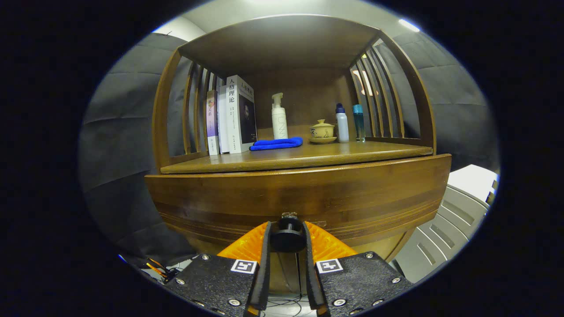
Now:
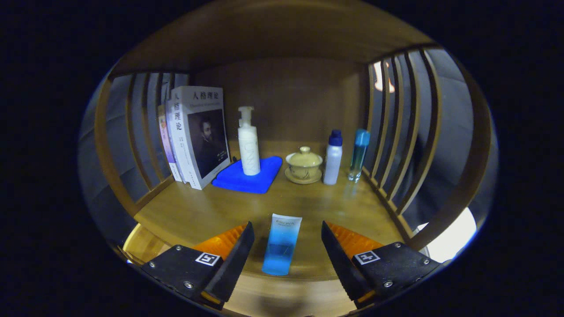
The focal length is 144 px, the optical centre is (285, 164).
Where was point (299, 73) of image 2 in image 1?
[306, 78]
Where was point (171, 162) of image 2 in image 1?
[210, 135]
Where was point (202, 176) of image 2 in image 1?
[243, 142]
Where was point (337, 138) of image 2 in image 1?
[341, 108]
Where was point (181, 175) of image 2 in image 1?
[219, 147]
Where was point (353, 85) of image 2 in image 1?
[343, 83]
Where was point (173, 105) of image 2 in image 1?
[228, 86]
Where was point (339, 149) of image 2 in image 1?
[344, 114]
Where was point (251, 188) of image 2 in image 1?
[287, 144]
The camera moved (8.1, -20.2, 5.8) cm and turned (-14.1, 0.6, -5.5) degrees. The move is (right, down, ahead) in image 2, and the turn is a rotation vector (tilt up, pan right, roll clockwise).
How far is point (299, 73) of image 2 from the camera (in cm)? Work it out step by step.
Match in image 1: (306, 78)
Lens distortion: too large to triangulate
Estimated depth: about 30.0 cm
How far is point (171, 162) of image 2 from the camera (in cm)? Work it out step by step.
Match in image 1: (210, 135)
Lens distortion: too large to triangulate
Estimated depth: about 28.1 cm
